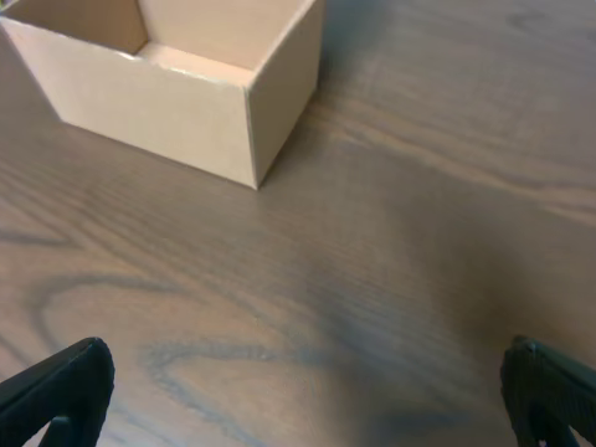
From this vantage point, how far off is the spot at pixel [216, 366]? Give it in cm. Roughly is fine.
25cm.
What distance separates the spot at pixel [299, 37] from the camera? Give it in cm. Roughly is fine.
29cm.
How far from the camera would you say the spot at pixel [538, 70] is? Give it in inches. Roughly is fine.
16in.
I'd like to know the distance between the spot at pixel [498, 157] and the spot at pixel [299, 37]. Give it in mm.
198mm.
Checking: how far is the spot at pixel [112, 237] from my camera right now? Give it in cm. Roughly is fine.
30cm.
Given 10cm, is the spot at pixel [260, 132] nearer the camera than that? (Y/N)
N.
